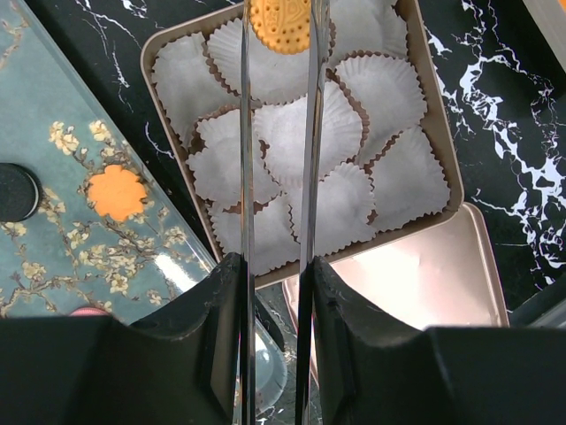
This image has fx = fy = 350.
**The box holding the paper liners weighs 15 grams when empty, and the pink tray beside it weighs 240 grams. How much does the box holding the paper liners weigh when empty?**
15 grams

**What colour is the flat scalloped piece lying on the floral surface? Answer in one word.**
Orange

**Identify the one closer to the camera: the surface at (332, 208) or the cookie at (280, 25).**
Closer: the cookie at (280, 25)

**the depth at the surface at (329, 407)?**
The depth is 2.9 in.

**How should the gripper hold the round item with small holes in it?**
Gently, by its edges

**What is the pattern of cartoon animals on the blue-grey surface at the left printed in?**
It's a floral pattern, not cartoon animals

